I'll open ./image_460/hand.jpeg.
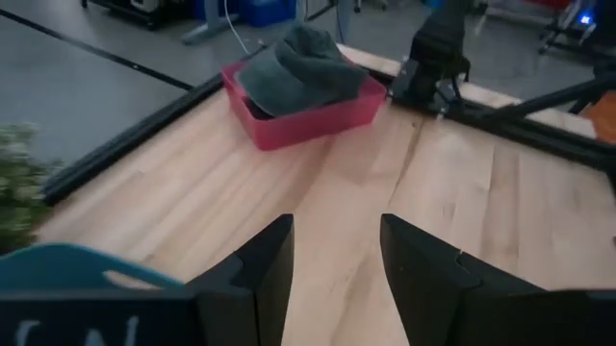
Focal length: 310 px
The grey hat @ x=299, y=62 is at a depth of 50 cm.
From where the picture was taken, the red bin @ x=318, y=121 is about 53 cm away.
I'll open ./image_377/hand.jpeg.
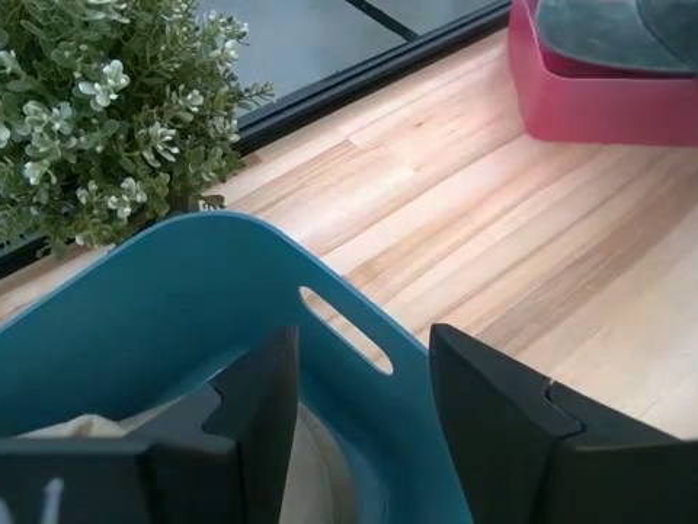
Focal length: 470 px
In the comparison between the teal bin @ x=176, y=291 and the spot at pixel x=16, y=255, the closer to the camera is the teal bin @ x=176, y=291.
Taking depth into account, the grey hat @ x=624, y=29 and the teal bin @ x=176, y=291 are 40 cm apart.
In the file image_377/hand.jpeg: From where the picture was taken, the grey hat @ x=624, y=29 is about 39 cm away.
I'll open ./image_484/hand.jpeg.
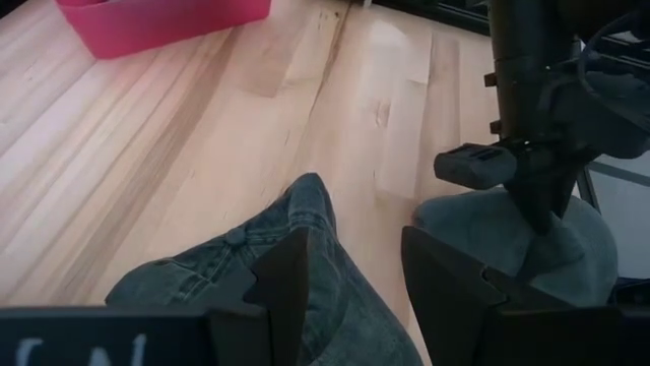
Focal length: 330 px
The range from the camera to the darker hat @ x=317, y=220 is 25 cm.
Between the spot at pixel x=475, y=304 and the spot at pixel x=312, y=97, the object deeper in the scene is the spot at pixel x=312, y=97.
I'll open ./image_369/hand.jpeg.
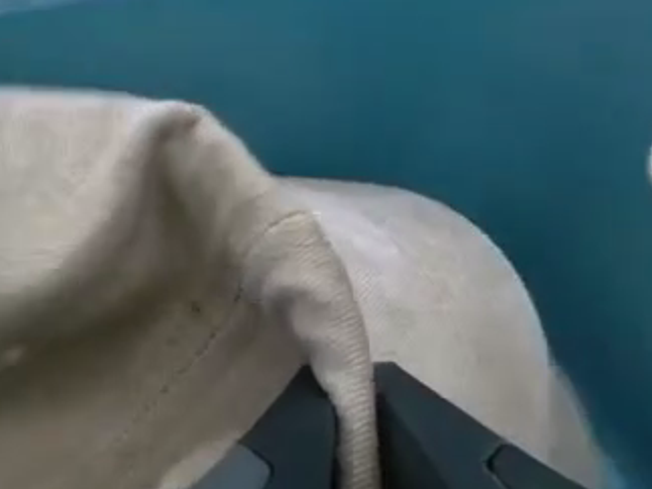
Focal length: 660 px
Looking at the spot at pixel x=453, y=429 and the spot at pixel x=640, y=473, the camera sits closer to the spot at pixel x=453, y=429.
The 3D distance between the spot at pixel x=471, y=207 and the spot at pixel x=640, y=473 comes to 10 cm.
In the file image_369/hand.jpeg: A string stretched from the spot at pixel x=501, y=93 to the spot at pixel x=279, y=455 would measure 16 cm.
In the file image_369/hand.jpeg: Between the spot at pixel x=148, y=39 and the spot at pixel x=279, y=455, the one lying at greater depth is the spot at pixel x=148, y=39.
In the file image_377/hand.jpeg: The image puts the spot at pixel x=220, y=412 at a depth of 6 cm.
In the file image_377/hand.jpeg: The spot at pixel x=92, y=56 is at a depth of 20 cm.
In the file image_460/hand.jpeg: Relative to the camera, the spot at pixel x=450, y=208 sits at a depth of 47 cm.
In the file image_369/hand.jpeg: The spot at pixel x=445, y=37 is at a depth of 20 cm.
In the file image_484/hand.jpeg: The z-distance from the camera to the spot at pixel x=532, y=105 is 24 cm.
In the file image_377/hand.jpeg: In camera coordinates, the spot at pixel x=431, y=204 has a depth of 38 cm.
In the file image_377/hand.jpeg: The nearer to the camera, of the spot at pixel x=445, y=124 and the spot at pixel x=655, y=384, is the spot at pixel x=655, y=384.
